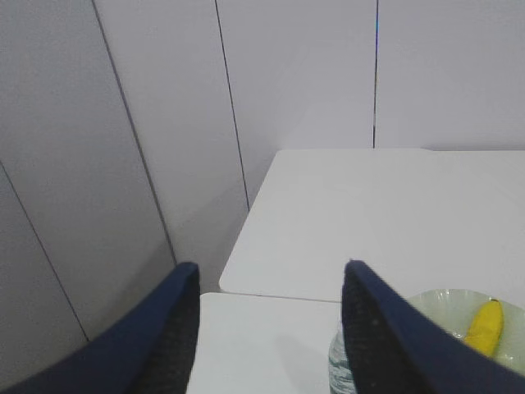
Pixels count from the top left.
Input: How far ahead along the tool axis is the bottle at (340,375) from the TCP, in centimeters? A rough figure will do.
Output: 23 centimeters
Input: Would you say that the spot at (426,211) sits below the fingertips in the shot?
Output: no
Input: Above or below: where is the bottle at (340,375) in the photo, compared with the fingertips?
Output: below
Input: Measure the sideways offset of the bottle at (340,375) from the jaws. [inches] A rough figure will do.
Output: right: 3 inches
